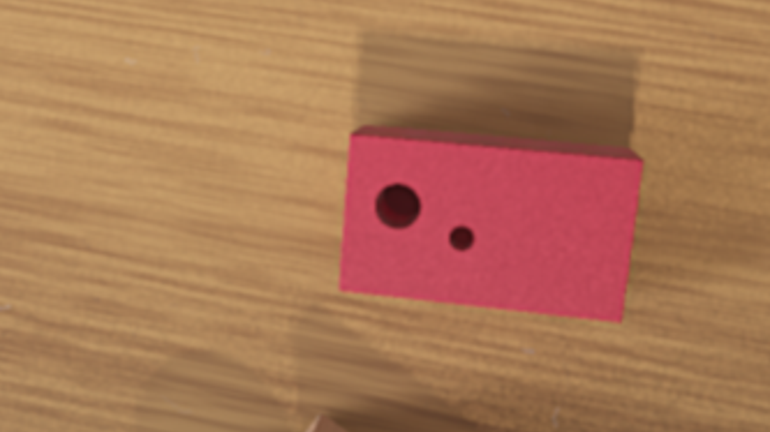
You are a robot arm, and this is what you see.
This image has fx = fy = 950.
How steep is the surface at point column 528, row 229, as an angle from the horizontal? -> 0°
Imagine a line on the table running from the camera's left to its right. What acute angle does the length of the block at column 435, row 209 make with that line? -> 4°
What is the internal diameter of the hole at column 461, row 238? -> 0.8 cm
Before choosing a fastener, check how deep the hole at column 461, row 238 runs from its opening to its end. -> 1.0 cm
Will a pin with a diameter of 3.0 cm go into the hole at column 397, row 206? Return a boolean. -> False
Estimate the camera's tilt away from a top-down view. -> 13°
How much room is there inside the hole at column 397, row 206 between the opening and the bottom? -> 2.3 cm
